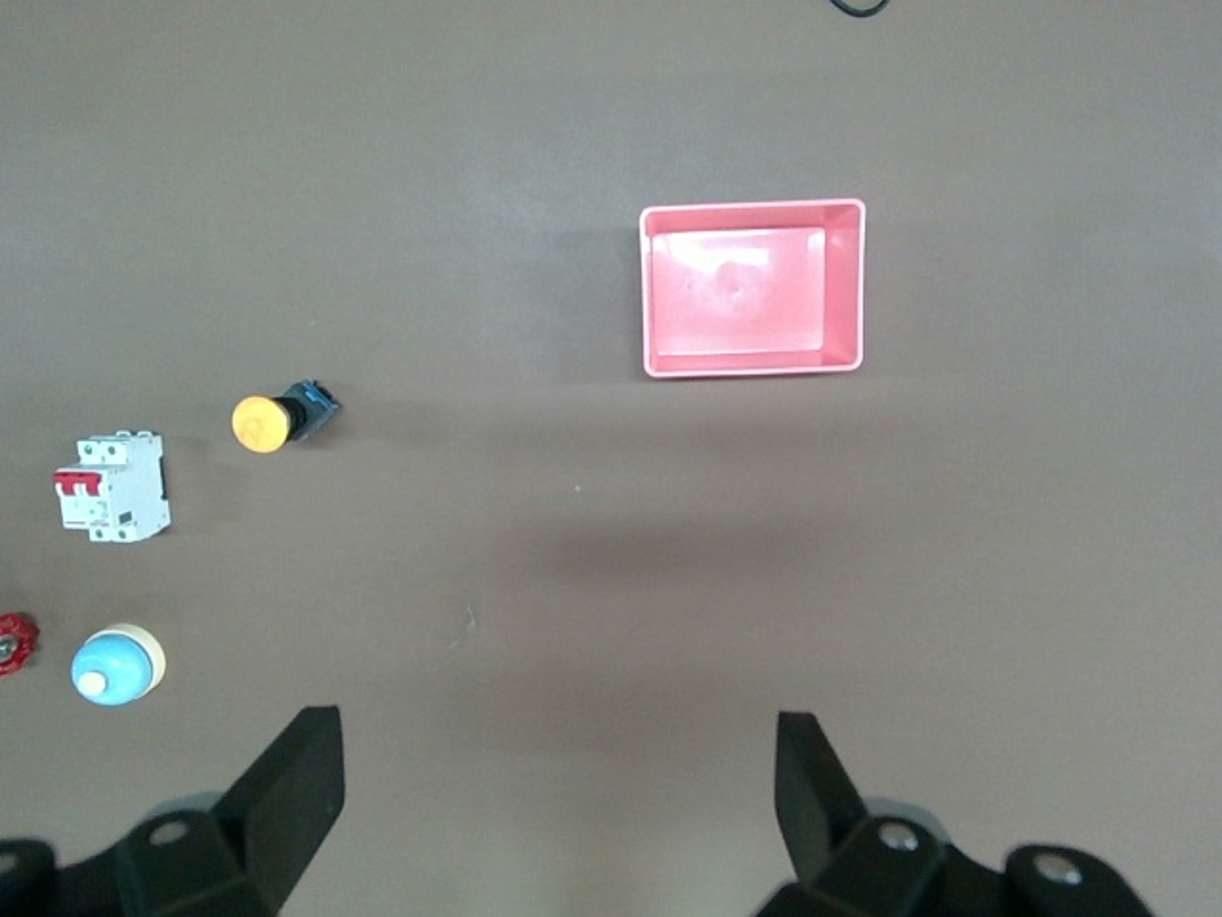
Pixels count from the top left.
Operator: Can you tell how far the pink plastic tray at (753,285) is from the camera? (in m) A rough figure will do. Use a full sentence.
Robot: The camera sees the pink plastic tray at (753,285) at a depth of 0.54 metres.
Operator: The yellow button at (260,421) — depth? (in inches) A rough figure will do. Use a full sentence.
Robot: The distance between the lens and the yellow button at (260,421) is 19 inches.
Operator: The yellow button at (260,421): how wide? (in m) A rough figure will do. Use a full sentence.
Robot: Width-wise, the yellow button at (260,421) comes in at 0.04 metres.
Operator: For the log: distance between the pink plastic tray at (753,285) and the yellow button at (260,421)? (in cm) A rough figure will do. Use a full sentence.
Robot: As the crow flies, the pink plastic tray at (753,285) to the yellow button at (260,421) is 36 centimetres.
